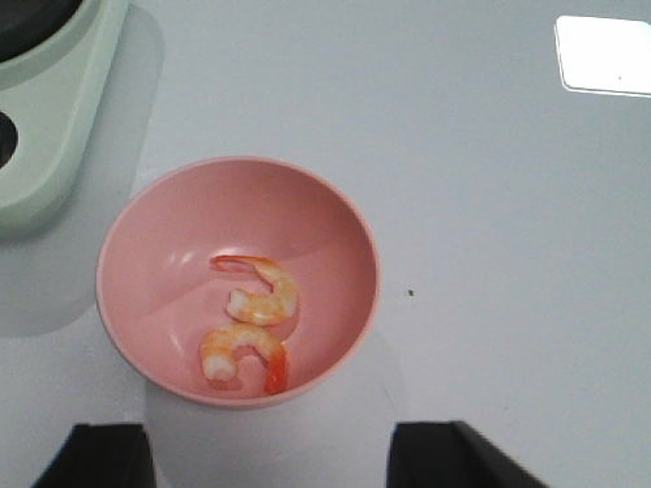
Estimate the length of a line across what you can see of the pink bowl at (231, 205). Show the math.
Actual size ~ 13.3 cm
Opposite edges: (97, 281), (377, 281)
Apparent size = 377 - 97 = 280 px
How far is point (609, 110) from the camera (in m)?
0.43
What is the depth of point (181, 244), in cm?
35.1
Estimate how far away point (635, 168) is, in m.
0.41
